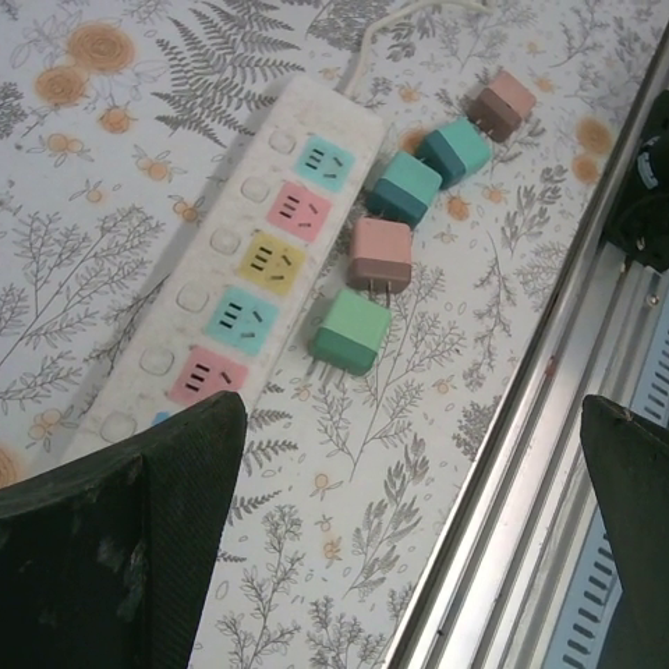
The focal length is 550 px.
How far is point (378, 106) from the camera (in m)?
0.44
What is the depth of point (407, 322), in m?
0.40
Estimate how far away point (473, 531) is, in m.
0.37
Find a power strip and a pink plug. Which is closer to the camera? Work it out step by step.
Power strip: pixel (213, 333), depth ≈ 32.1 cm
Pink plug: pixel (381, 243), depth ≈ 37.6 cm
Compare the depths: 32.1 < 37.6
Answer: power strip
